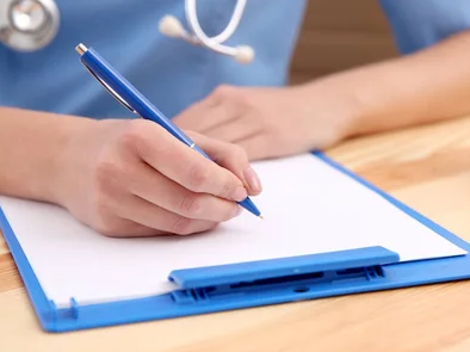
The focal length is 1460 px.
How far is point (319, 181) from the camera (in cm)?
86.1
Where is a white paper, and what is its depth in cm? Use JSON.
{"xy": [283, 233], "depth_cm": 75.9}
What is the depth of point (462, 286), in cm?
70.7
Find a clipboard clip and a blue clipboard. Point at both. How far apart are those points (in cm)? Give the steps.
Clipboard clip: pixel (283, 277), depth ≈ 69.9 cm
Blue clipboard: pixel (260, 277), depth ≈ 68.9 cm
Offset across the image ≈ 1.0 cm
Depth offset = 69.9 - 68.9 = 1.0 cm
Total distance = √(offset across the image² + depth offset²) = √(1.0² + 1.0²) = 1.4 cm
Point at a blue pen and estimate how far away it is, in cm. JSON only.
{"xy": [138, 102], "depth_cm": 75.5}
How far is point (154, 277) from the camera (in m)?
0.703
